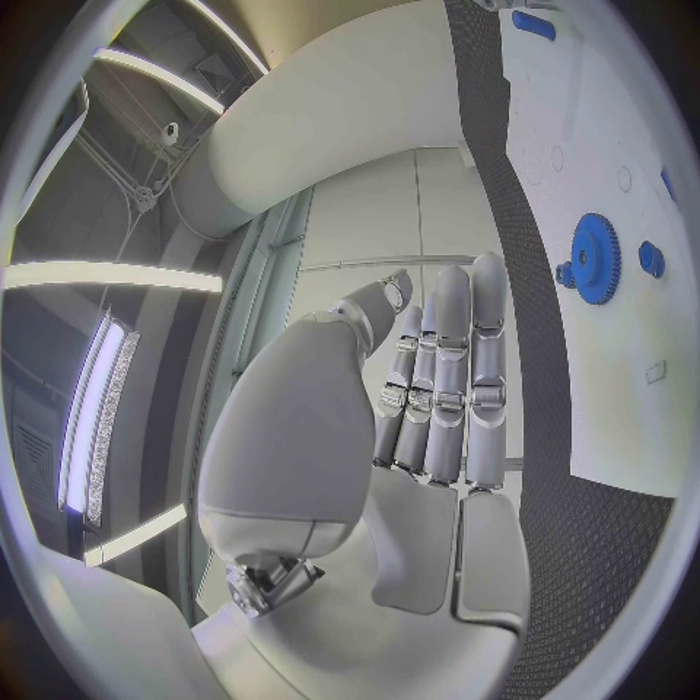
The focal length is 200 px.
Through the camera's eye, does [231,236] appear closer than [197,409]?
No

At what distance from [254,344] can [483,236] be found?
2.021m

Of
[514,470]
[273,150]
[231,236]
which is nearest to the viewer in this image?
[514,470]

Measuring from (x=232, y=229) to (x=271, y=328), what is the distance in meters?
0.863

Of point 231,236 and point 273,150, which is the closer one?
point 273,150

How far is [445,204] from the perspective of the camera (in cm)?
110.7

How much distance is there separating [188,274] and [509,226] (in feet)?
5.242

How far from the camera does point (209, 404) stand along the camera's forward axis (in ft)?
4.675

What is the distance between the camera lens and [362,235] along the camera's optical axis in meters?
1.273

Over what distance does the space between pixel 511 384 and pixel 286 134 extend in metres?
1.642

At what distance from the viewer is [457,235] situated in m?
1.050

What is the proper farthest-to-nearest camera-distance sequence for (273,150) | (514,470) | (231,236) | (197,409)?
(231,236)
(197,409)
(273,150)
(514,470)

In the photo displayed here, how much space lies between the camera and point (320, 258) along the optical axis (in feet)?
4.447

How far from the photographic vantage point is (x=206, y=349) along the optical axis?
1.385 metres

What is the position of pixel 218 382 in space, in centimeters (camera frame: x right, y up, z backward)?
(-119.8, -22.3, -152.0)

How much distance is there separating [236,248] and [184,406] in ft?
4.198

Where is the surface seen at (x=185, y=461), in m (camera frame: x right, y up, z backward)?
(-1.312, -0.693, -1.144)

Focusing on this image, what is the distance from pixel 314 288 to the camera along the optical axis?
1.313 metres

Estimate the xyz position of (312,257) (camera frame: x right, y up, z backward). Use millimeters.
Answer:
(-296, 554, -1383)

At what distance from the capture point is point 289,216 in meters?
2.032

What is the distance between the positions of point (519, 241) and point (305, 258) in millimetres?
1385

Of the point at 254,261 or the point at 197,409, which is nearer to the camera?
the point at 197,409

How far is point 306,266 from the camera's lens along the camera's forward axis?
4.533 feet
